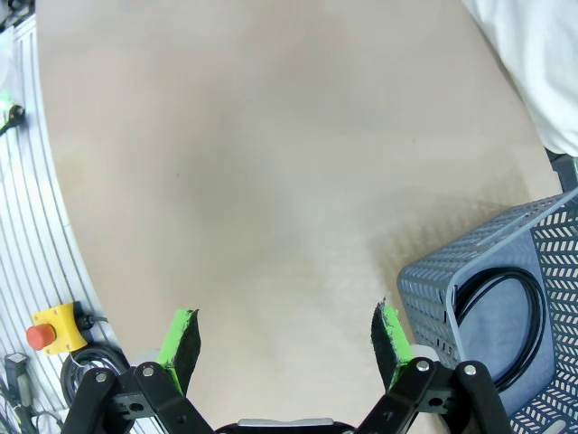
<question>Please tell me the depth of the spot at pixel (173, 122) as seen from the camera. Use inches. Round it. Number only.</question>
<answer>13</answer>
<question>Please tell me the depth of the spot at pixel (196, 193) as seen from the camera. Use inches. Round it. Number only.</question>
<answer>13</answer>
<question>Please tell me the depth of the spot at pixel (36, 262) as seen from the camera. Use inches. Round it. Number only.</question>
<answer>18</answer>
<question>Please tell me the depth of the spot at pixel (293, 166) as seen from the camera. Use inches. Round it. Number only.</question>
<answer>13</answer>
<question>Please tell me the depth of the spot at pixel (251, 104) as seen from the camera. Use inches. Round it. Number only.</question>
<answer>13</answer>
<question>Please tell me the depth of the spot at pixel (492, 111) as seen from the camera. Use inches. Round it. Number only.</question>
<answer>14</answer>
